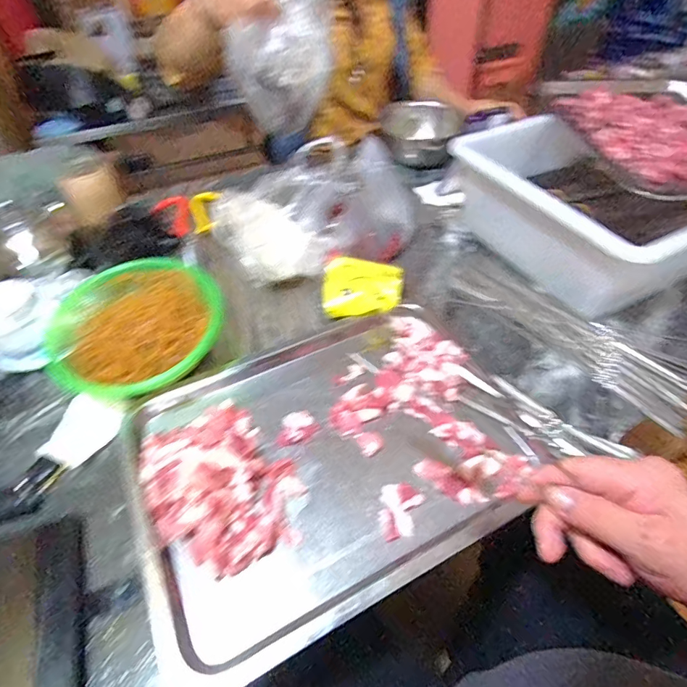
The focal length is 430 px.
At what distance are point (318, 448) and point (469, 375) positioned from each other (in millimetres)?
190

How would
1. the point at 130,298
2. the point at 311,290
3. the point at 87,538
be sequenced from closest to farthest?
the point at 87,538, the point at 130,298, the point at 311,290

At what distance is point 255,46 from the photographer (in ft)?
2.062

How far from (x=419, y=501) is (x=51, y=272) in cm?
57.4

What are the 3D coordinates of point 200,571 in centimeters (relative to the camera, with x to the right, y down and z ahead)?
(-12.3, 19.5, 36.9)

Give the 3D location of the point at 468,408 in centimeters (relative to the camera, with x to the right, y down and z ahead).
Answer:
(14.1, 7.3, 48.6)

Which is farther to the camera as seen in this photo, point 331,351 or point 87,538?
point 331,351

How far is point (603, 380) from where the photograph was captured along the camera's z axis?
53.4 centimetres

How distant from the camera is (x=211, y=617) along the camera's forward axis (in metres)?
0.346

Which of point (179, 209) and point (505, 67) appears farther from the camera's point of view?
point (505, 67)

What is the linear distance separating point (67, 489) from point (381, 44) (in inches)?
41.76

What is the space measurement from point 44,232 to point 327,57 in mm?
492

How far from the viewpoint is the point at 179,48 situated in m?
0.718

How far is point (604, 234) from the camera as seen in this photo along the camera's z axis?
514 millimetres

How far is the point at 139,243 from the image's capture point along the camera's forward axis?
0.642 meters

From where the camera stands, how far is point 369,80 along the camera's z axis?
100.3 cm

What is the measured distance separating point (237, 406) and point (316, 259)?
231 mm

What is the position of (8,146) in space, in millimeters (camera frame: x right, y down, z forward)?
(-1068, -629, 1374)

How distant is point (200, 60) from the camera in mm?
728

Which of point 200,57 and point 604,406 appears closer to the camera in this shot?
point 604,406

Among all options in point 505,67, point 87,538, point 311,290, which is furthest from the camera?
point 505,67

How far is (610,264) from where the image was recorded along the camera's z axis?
1.707ft

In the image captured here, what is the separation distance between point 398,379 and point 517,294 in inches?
9.85
